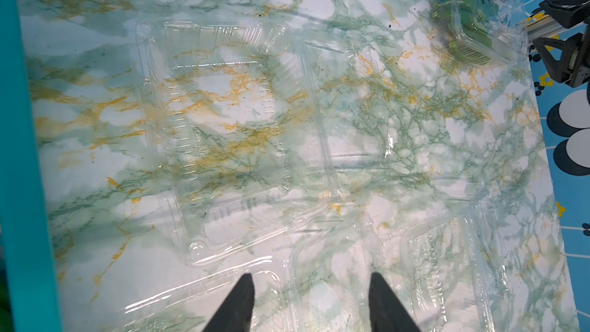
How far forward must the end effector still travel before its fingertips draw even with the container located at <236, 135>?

169mm.

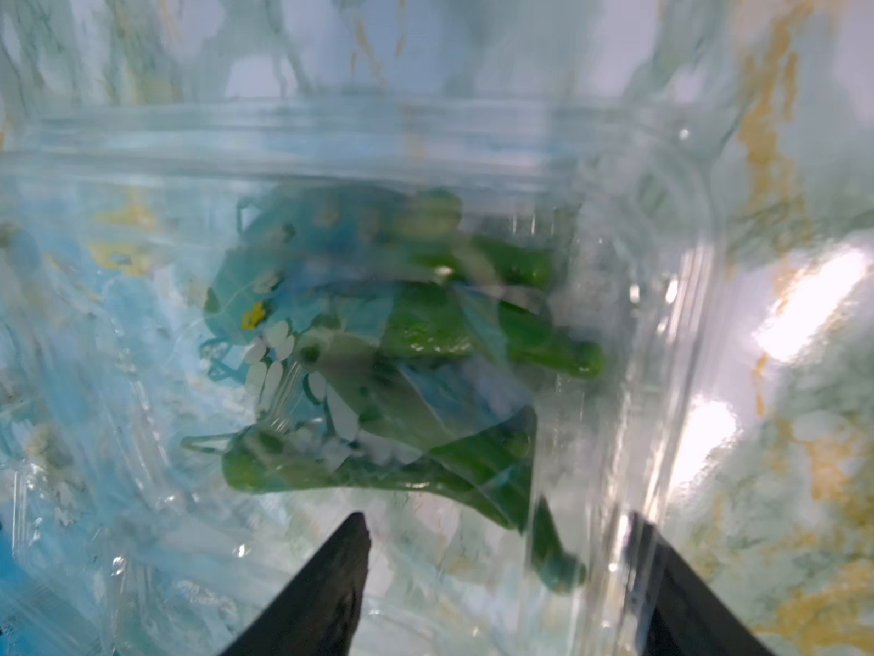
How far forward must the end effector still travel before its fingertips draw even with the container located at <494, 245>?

47mm.

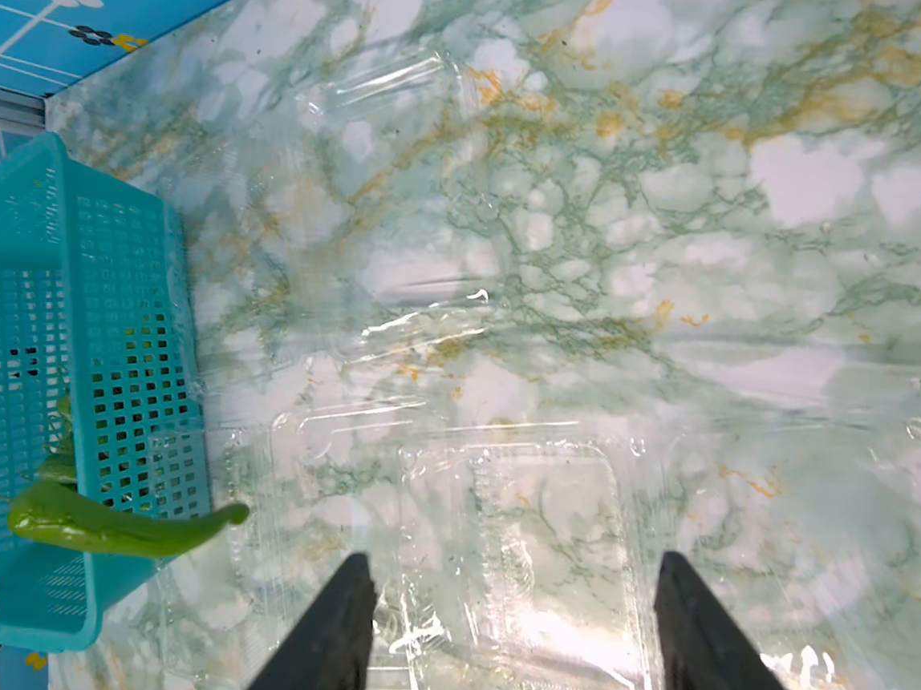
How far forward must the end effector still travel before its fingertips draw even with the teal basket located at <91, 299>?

295mm.

